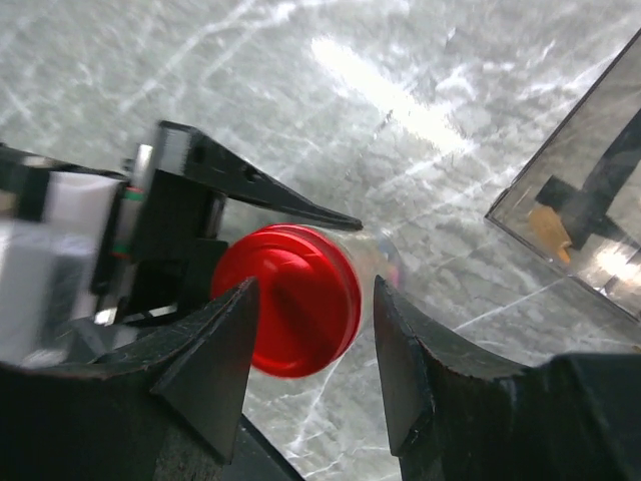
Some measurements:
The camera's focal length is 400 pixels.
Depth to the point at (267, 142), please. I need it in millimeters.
295
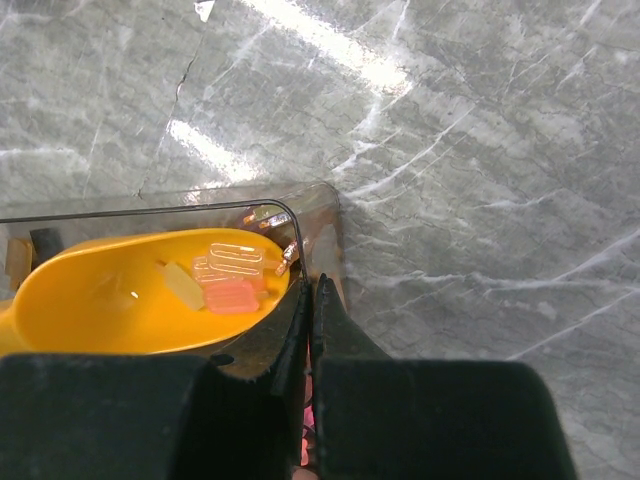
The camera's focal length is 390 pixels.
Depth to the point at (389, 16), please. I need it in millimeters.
158
